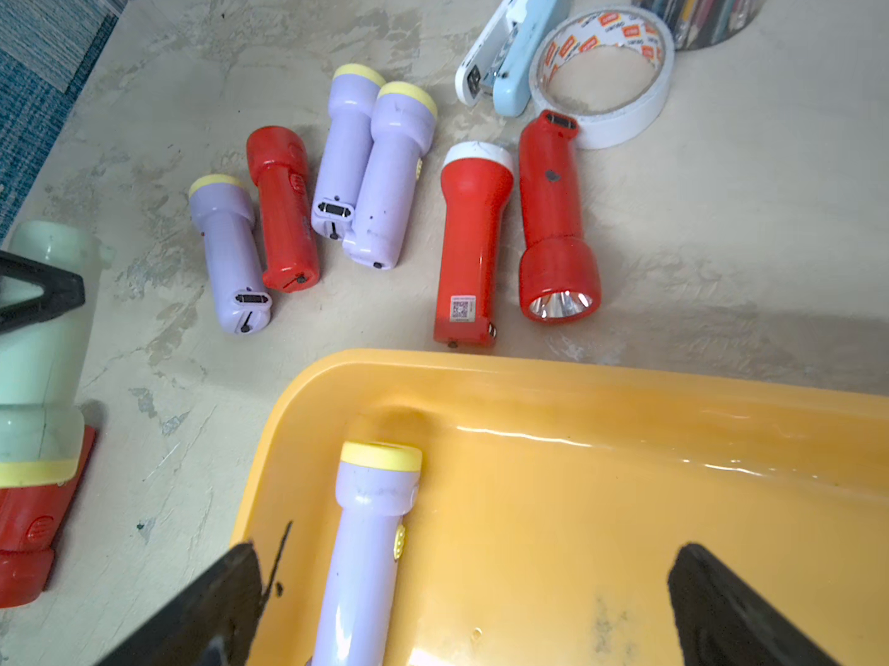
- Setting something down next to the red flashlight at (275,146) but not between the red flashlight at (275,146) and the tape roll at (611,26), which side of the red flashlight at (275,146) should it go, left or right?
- left
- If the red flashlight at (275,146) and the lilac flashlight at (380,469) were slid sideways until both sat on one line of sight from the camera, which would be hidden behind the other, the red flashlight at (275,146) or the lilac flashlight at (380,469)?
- the red flashlight
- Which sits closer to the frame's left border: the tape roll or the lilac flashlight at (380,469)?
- the lilac flashlight
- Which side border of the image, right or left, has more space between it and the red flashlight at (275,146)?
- right
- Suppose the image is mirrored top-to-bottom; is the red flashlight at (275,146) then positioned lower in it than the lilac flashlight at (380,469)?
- yes
